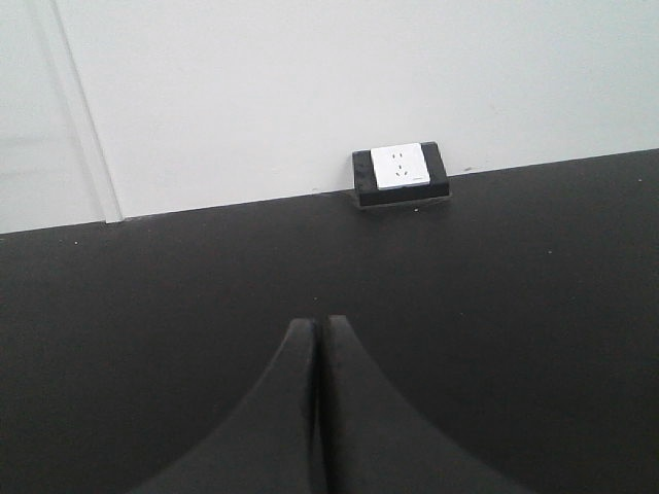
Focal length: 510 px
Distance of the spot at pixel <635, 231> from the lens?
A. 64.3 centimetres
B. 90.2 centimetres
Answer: A. 64.3 centimetres
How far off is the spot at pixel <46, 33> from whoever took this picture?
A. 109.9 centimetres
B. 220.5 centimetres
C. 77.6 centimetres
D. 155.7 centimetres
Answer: C. 77.6 centimetres
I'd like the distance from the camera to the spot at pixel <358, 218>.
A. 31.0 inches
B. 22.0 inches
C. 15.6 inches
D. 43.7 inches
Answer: A. 31.0 inches
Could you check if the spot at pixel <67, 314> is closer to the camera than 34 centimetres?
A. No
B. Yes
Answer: A. No
